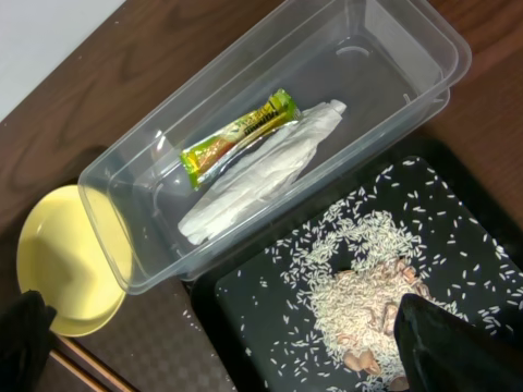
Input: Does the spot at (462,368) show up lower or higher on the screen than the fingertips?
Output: Lower.
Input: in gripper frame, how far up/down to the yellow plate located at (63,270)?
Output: Down: 21.2 cm.
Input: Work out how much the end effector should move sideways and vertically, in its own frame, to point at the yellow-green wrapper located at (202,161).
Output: Left: 1.8 cm, down: 5.5 cm.
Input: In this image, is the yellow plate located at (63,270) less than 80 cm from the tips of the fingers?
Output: Yes.
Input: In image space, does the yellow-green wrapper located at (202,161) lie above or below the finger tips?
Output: Above.
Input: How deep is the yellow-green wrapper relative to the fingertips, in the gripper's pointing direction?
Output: 28.8 cm.
